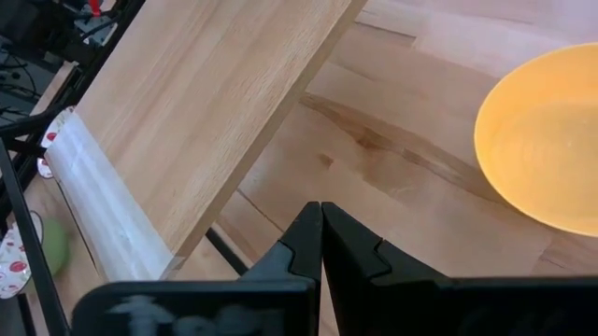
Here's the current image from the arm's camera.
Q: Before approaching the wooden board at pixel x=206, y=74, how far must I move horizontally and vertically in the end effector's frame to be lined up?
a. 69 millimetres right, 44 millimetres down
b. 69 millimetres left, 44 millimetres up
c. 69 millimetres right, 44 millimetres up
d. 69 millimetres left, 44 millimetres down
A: b.
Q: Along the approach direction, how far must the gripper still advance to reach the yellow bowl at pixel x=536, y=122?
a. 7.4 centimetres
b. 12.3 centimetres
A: b.
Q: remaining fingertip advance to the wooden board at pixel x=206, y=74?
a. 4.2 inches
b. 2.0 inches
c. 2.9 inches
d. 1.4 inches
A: a.
